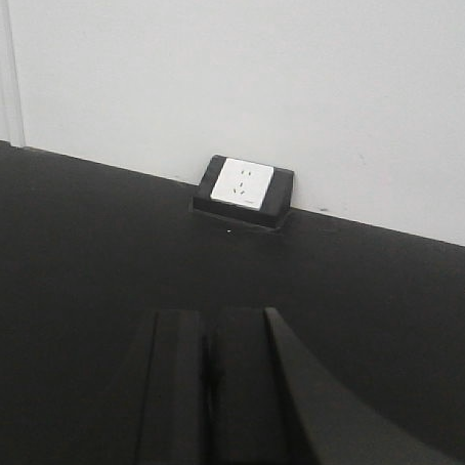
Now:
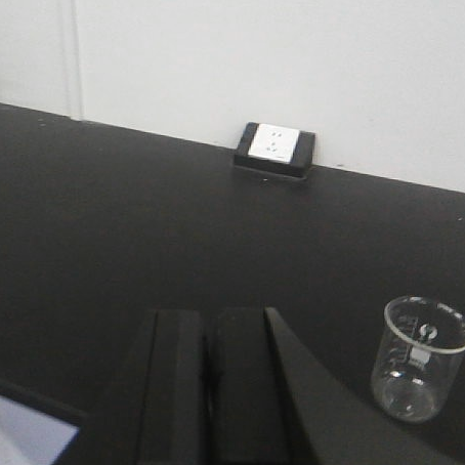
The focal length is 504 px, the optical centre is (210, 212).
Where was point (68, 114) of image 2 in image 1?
[8, 139]
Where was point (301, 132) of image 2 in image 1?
[276, 170]
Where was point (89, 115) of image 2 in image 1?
[32, 141]
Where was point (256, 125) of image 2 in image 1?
[223, 160]
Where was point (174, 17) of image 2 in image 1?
[123, 28]
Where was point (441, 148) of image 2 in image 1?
[449, 194]
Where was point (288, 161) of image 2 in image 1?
[258, 207]
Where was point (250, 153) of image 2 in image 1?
[213, 195]
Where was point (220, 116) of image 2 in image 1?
[181, 146]
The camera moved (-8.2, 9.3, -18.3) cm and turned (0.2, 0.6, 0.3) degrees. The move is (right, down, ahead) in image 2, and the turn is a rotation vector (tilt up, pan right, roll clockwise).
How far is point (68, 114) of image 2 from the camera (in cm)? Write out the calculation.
Match in image 1: (8, 139)
Lens distortion: small
Without the rotation = (8, 139) rotated by (-0.2, -0.6, -0.3) degrees = (2, 142)
Parallax in x = 2 − 68 = -66 px
Pixels from centre = 2 − 210 = -208 px
Depth = (focal length × move right − pixels from centre × move ahead) ÷ parallax = (504 × (-8.2) − (-208) × (-18.3)) ÷ (-66) = (-4132.8 − 3806.4) ÷ (-66) = -7939.2 ÷ (-66) = 120.3 cm
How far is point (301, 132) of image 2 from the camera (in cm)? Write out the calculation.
Match in image 1: (276, 170)
Lens distortion: small
Without the rotation = (276, 170) rotated by (-0.2, -0.6, -0.3) degrees = (270, 171)
Parallax in y = 171 − 132 = 39 px
Pixels from centre = 171 − 212 = -41 px
Depth = (focal length × move down − pixels from centre × move ahead) ÷ parallax = (504 × 9.3 − (-41) × (-18.3)) ÷ 39 = (4687.2 − 750.3) ÷ 39 = 3936.9 ÷ 39 = 100.9 cm
